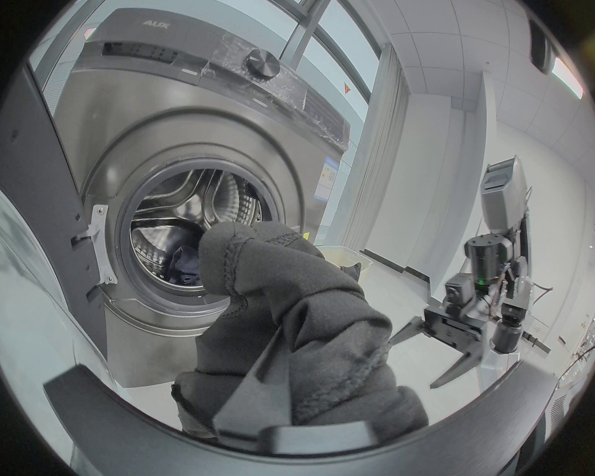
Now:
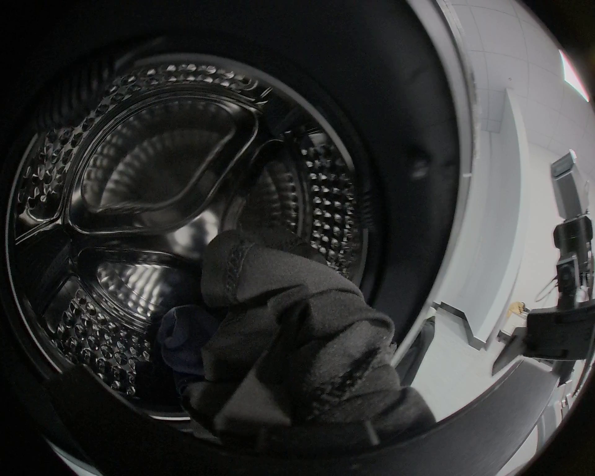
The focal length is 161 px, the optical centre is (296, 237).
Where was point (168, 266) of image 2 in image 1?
[174, 226]
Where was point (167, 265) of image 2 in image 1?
[174, 224]
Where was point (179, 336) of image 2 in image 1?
[183, 256]
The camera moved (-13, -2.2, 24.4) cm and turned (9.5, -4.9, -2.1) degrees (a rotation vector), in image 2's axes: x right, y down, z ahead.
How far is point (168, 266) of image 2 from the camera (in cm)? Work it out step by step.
In image 1: (174, 226)
Lens distortion: too large to triangulate
Depth by eye ≈ 23.2 cm
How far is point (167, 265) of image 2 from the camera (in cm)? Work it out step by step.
In image 1: (174, 224)
Lens distortion: too large to triangulate
Depth by eye ≈ 23.2 cm
